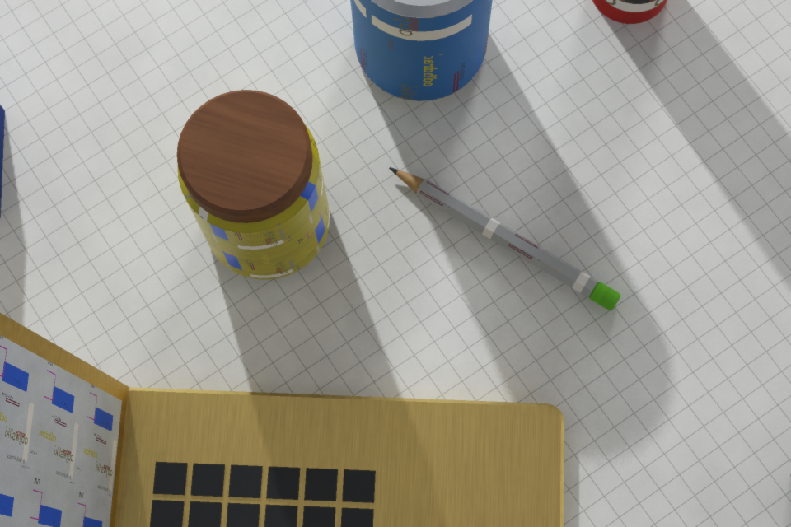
Report the point-to-point distance between the jar seen at 254,184 and the pencil seen at 511,240. (in cm) Round it. Say it as you would aloud.
sixteen centimetres

So is the jar seen at 254,184 further from the camera than 100 centimetres, would you say? Return a boolean.
false

From where this photo was taken, how far away is the point at 538,436 in cm? Round it. Say it as you would aloud.
sixty-eight centimetres

What distance is the pencil seen at 511,240 from the camera at in cm? Round it. Say it as you would aloud.
seventy-one centimetres

what depth is the point at 278,431 at
(in cm) Round it. Say it as you would aloud.
sixty-eight centimetres

distance camera the point at 613,358
(in cm) Round it. Say it as you would aloud.
seventy centimetres

